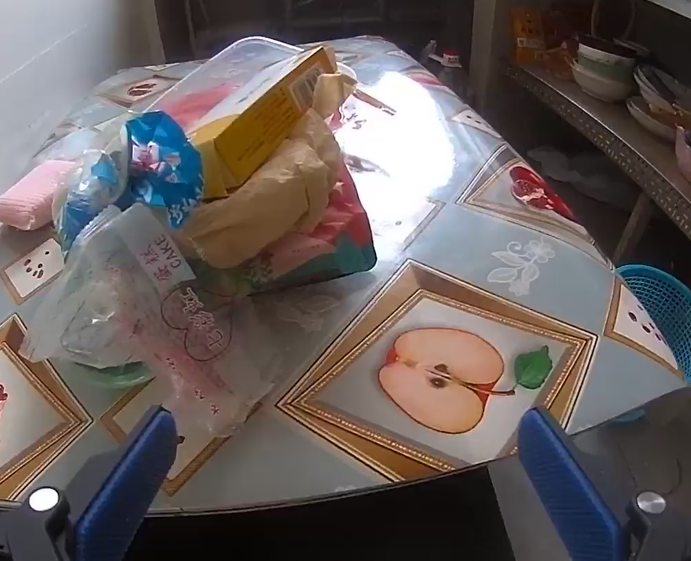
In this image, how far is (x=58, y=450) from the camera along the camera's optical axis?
0.588 feet

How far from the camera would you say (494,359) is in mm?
220

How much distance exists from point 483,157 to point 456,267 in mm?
151

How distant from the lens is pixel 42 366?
21.7 cm

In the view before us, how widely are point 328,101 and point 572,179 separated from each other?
3.773 feet

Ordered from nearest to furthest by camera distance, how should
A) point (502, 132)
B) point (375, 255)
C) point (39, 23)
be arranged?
1. point (375, 255)
2. point (39, 23)
3. point (502, 132)

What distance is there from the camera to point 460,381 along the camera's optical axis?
211 mm

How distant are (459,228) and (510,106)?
1072 mm

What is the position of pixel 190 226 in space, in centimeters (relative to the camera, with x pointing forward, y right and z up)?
(19.1, -7.4, 2.6)

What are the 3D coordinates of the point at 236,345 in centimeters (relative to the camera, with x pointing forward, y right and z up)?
(19.9, -5.3, -3.1)

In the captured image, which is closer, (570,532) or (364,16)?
(570,532)

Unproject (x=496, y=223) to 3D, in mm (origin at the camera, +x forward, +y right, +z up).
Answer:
(299, 112, 43)

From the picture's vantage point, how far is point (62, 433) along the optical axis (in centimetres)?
18.7

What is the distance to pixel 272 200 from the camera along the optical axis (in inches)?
7.79

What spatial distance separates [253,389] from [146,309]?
7.3 cm

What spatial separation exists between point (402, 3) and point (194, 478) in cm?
163.4

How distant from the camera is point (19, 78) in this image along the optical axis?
421mm

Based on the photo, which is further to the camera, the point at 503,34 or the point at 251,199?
the point at 503,34

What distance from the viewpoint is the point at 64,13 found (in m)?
0.52

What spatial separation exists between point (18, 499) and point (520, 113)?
55.06 inches

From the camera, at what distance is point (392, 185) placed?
34.0cm

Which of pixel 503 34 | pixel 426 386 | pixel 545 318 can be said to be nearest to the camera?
pixel 426 386

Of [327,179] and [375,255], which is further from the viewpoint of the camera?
[375,255]
